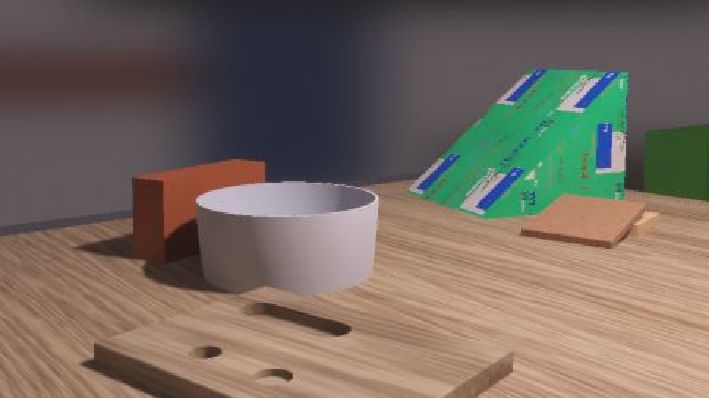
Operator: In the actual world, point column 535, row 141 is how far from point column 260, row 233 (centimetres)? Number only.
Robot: 32.4
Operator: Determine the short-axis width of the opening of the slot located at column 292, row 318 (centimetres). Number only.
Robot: 1.9
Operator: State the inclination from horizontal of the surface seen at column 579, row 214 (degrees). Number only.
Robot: 11
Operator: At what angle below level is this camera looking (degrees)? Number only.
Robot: 11
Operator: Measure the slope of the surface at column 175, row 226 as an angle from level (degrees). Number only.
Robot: 90
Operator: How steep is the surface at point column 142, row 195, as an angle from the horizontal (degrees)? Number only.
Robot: 90
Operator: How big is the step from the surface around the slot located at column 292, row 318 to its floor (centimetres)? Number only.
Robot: 0.6
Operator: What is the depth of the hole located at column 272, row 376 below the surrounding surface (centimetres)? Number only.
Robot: 0.3
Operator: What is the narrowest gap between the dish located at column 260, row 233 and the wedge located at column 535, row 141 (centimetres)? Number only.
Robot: 15.2
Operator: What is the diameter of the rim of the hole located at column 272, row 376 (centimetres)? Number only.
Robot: 1.5
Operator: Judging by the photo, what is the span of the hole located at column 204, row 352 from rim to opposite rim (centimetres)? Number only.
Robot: 1.4
